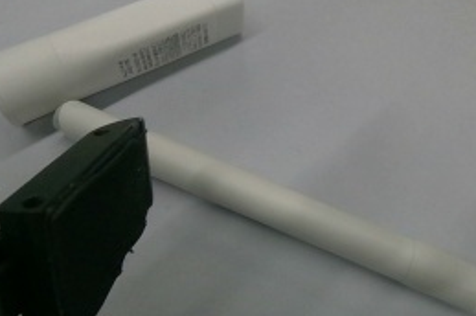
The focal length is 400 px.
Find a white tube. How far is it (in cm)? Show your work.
Location: (50, 70)
Edges: (103, 15), (125, 80)
Size in pixels = sqrt((125 - 103)^2 + (80 - 15)^2) = 69 px
True size ≈ 2.3 cm
Depth = focal length * true size / size in pixels = 400 * 2.3 / 69 = 13.3 cm
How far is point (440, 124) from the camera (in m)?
0.151
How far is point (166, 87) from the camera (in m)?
0.151
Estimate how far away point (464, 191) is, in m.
0.137
